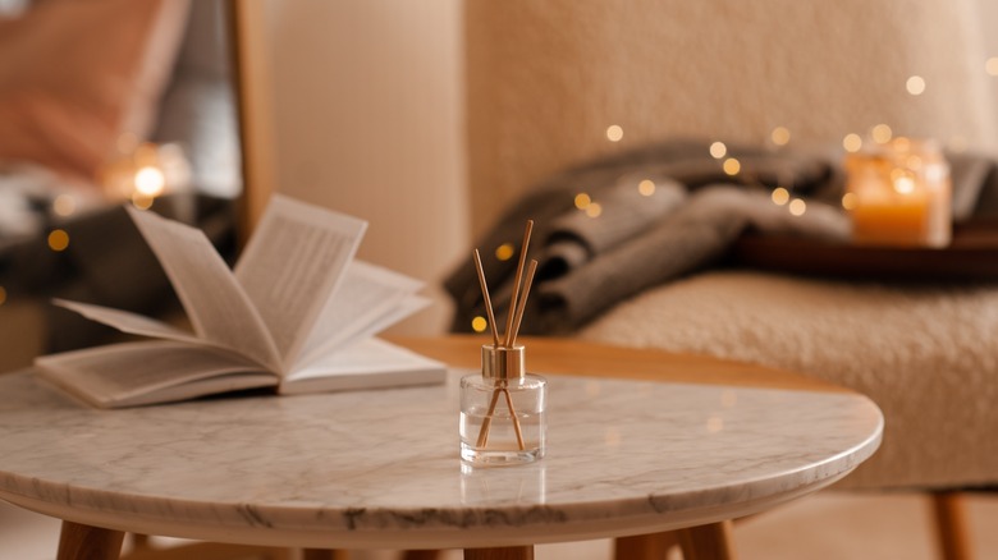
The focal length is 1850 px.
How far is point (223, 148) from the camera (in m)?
1.92
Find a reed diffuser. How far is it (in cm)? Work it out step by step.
Pixel: (504, 386)
Edge pixels: (499, 463), (530, 220)
Apparent size = √((530 - 499)² + (463 - 220)²) = 245 px
Actual size ≈ 12.5 cm
Distance = focal length · actual size / apparent size = 1850 · 12.5 / 245 = 94.4 cm
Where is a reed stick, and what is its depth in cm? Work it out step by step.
Pixel: (517, 281)
Edge pixels: (506, 347), (530, 220)
Apparent size = √((530 - 506)² + (347 - 220)²) = 129 px
Actual size ≈ 6.5 cm
Distance = focal length · actual size / apparent size = 1850 · 6.5 / 129 = 93.2 cm
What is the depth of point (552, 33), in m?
1.95
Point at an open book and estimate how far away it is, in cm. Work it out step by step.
Pixel: (253, 318)
Edge pixels: (35, 361), (419, 288)
Apparent size = √((419 - 35)² + (361 - 288)²) = 391 px
Actual size ≈ 23.8 cm
Distance = focal length · actual size / apparent size = 1850 · 23.8 / 391 = 112.6 cm
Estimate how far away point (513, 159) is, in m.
1.94
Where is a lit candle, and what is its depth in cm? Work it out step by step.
Pixel: (900, 194)
Edge pixels: (871, 148), (932, 246)
Apparent size = √((932 - 871)² + (246 - 148)²) = 115 px
Actual size ≈ 9.9 cm
Distance = focal length · actual size / apparent size = 1850 · 9.9 / 115 = 159.3 cm
